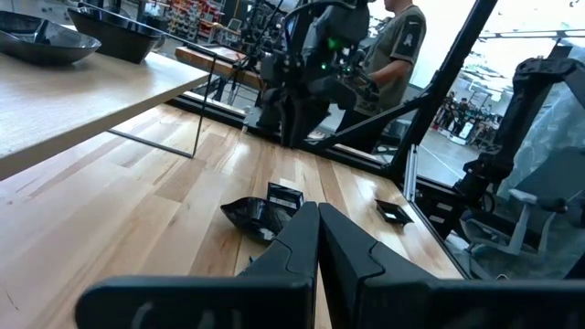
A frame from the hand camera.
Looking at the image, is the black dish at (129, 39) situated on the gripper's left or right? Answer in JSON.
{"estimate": "left"}
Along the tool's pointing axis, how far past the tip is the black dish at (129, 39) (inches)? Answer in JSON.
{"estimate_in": 10.5}
